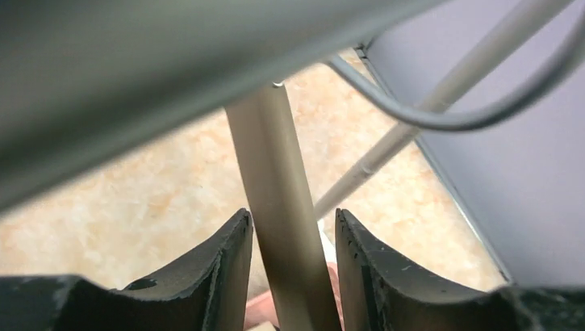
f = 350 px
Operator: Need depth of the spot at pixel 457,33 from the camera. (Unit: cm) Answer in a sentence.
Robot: The camera's distance to the spot at pixel 457,33 comes out to 69.2 cm.
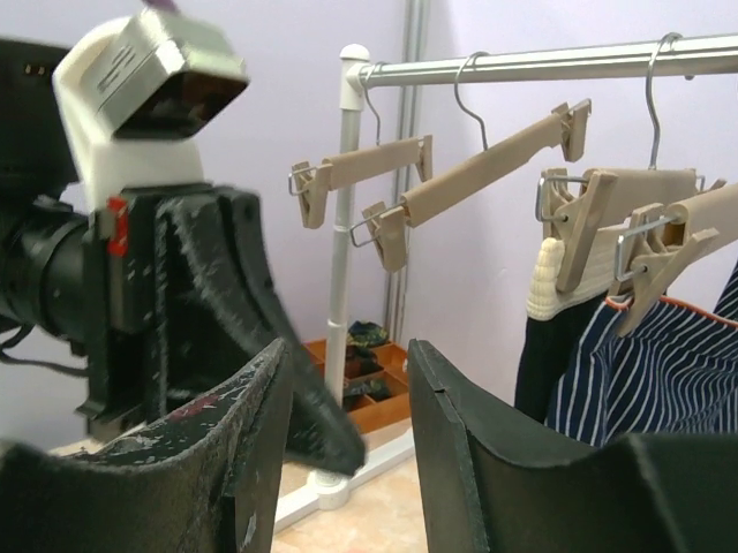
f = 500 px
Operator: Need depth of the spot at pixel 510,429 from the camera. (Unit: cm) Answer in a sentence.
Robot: The camera's distance to the spot at pixel 510,429 comes out to 8.1 cm.
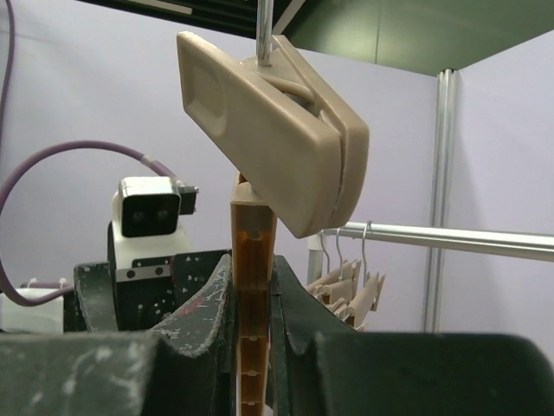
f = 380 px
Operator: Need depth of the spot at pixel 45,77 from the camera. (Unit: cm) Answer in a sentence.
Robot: The camera's distance to the spot at pixel 45,77 comes out to 70.4 cm.
